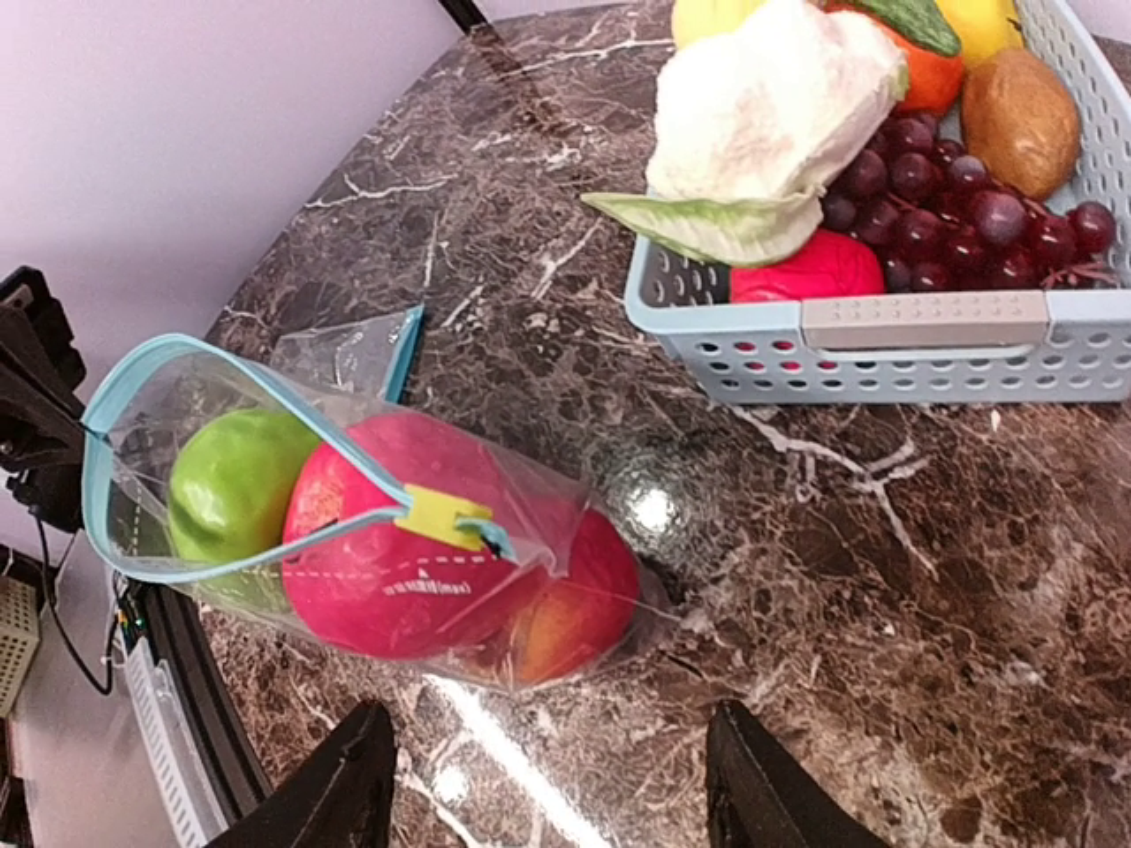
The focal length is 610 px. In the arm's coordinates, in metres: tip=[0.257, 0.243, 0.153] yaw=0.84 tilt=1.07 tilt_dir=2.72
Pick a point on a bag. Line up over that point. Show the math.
Bag: at (343, 520)
Where the gripper would land: (735, 734)
Gap right in the image ≈ -0.061 m
Gap up in the image ≈ 0.051 m
Image right, in the arm's axes = (cos(yaw), sin(yaw)) = (cos(0.84), sin(0.84)) = (0.667, 0.745)
Image up, in the arm's axes = (-sin(yaw), cos(yaw)) = (-0.745, 0.667)
Move = gap right * image right + gap up * image up = -0.061 * (0.667, 0.745) + 0.051 * (-0.745, 0.667) = (-0.079, -0.011) m
Goal = tip + move = (0.257, 0.243) + (-0.079, -0.011) = (0.178, 0.232) m
Length of the move = sqrt((-0.079)^2 + (-0.011)^2) = 0.080 m
Lined up before the move (within 0.02 m)? 0.080 >= 0.02, so no
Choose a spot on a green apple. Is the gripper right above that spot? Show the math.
Green apple: at (237, 469)
Where the gripper would land: (735, 734)
Gap right in the image ≈ -0.118 m
Gap up in the image ≈ 0.078 m
Image right, in the arm's axes = (cos(yaw), sin(yaw)) = (cos(0.84), sin(0.84)) = (0.667, 0.745)
Image up, in the arm's axes = (-sin(yaw), cos(yaw)) = (-0.745, 0.667)
Move = gap right * image right + gap up * image up = -0.118 * (0.667, 0.745) + 0.078 * (-0.745, 0.667) = (-0.137, -0.036) m
Goal = tip + move = (0.257, 0.243) + (-0.137, -0.036) = (0.120, 0.207) m
Length of the move = sqrt((-0.137)^2 + (-0.036)^2) = 0.142 m
Lined up (within 0.02 m)? 0.142 >= 0.02, so no
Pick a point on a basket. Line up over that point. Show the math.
Basket: at (964, 345)
Where the gripper would land: (735, 734)
Gap right in the image ≈ 0.105 m
Gap up in the image ≈ 0.098 m
Image right, in the arm's axes = (cos(yaw), sin(yaw)) = (cos(0.84), sin(0.84)) = (0.667, 0.745)
Image up, in the arm's axes = (-sin(yaw), cos(yaw)) = (-0.745, 0.667)
Move = gap right * image right + gap up * image up = 0.105 * (0.667, 0.745) + 0.098 * (-0.745, 0.667) = (-0.003, 0.144) m
Goal = tip + move = (0.257, 0.243) + (-0.003, 0.144) = (0.254, 0.387) m
Length of the move = sqrt((-0.003)^2 + 0.144^2) = 0.144 m
Lined up before the move (within 0.02 m)? 0.144 >= 0.02, so no
